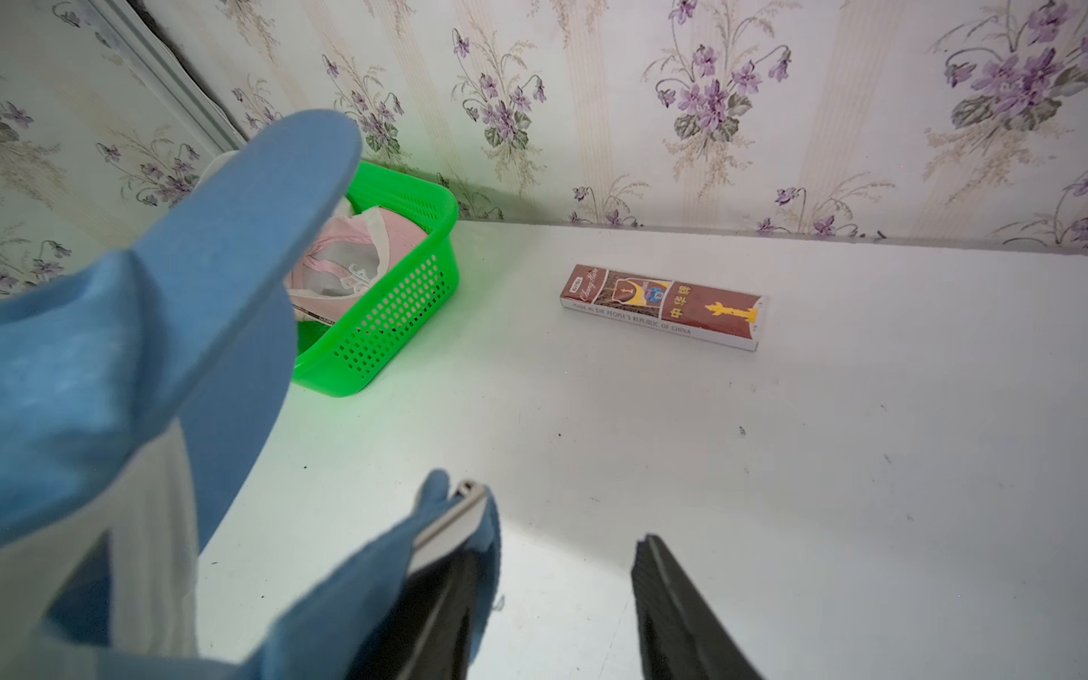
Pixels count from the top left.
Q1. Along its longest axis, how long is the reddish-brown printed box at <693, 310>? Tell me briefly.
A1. Roughly 0.190 meters at its longest.

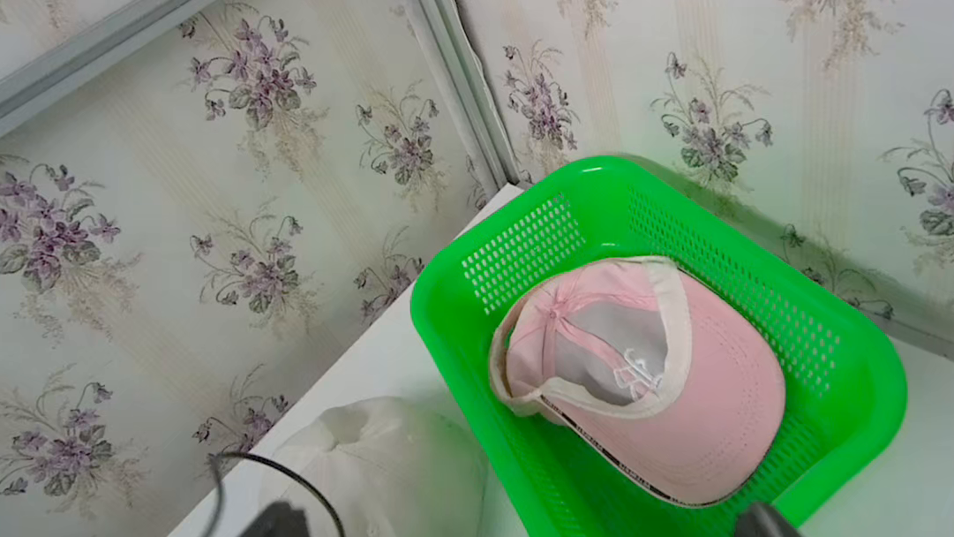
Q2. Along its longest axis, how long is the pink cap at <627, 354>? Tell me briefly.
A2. Roughly 0.246 meters at its longest.

